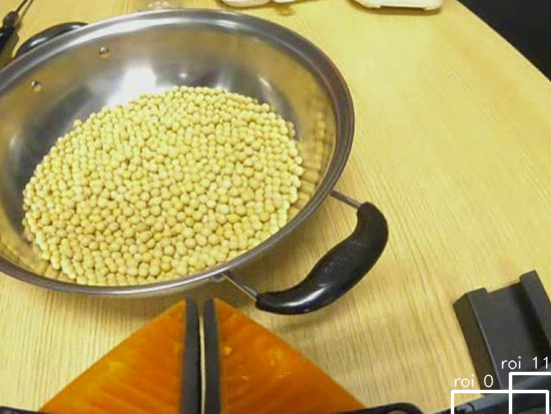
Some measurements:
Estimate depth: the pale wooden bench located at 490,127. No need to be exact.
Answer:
around 317 mm
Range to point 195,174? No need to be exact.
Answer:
around 268 mm
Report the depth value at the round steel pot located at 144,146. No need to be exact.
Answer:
around 281 mm
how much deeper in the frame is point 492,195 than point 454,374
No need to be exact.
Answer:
around 77 mm
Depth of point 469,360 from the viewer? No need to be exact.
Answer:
around 200 mm
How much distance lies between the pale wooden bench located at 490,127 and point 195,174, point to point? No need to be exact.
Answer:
around 239 mm
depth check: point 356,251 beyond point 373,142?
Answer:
no
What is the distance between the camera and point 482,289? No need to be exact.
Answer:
around 211 mm
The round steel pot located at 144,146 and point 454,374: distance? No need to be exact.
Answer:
around 253 mm
